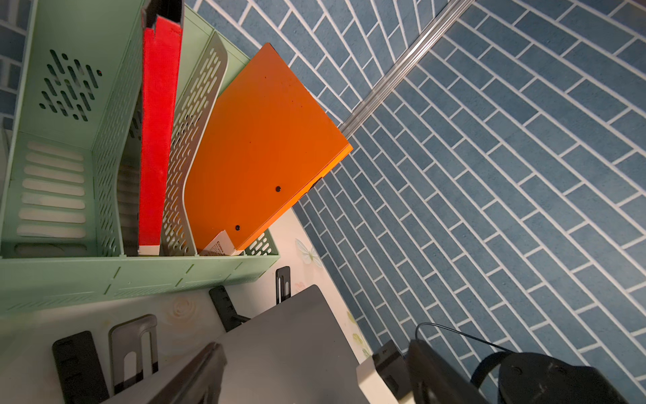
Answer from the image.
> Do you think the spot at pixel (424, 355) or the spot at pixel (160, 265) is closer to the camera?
The spot at pixel (424, 355).
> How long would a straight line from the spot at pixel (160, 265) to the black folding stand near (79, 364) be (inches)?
About 4.5 in.
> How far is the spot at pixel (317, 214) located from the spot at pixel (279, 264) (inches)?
About 11.1 in.
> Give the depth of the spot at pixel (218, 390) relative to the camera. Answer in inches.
About 3.3 in.
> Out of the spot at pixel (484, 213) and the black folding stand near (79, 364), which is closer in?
The black folding stand near (79, 364).
